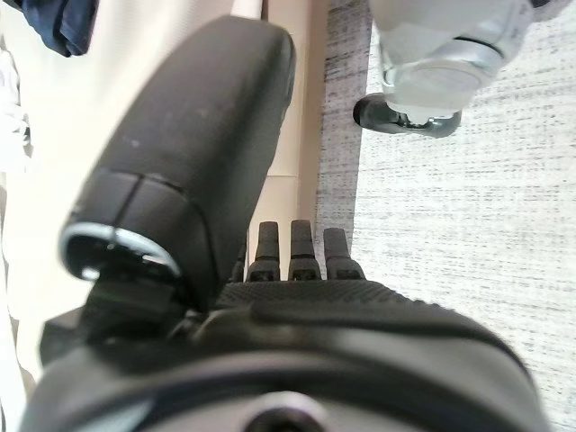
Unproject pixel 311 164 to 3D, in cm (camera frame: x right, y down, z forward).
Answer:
(9.5, -10.0, 55.7)

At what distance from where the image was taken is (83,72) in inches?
15.74

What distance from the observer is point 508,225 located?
574 mm

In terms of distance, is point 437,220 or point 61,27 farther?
point 437,220

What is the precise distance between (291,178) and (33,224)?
1.581 feet

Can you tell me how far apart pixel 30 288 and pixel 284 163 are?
560mm

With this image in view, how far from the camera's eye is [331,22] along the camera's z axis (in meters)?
0.718

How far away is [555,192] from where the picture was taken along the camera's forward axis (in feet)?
1.729

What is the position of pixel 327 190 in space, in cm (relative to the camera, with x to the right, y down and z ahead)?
(17.6, -6.5, 77.9)

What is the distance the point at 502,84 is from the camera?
551 millimetres

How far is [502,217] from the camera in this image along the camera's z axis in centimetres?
57.8

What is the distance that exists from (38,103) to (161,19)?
25.5 centimetres

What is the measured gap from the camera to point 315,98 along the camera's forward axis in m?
0.533

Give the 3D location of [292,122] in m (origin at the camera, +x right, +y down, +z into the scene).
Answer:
(0.050, -0.169, 0.512)

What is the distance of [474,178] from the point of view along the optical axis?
597mm

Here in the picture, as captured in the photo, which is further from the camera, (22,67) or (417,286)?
(417,286)

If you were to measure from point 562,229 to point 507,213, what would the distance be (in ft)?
0.306

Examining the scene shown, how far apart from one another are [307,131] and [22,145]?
0.506m

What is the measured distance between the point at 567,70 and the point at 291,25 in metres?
0.524

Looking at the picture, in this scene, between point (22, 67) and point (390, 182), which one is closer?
point (22, 67)

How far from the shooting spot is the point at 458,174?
0.613 metres
